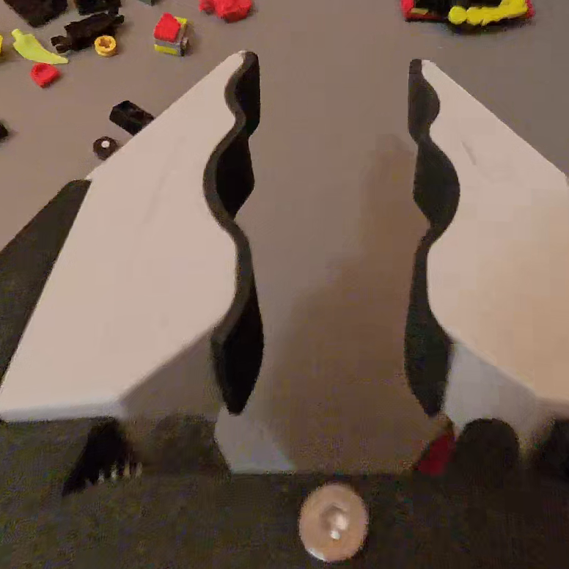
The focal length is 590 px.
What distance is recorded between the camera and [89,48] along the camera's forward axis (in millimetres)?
216

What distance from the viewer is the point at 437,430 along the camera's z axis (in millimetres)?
203

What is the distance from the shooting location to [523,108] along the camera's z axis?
24.0cm

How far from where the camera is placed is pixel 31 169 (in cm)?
20.3

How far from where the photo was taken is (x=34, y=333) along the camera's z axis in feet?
0.255

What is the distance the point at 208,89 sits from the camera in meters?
0.113

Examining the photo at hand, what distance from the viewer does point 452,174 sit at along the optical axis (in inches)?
3.68

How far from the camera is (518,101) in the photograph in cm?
24.1

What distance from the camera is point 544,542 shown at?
55 millimetres
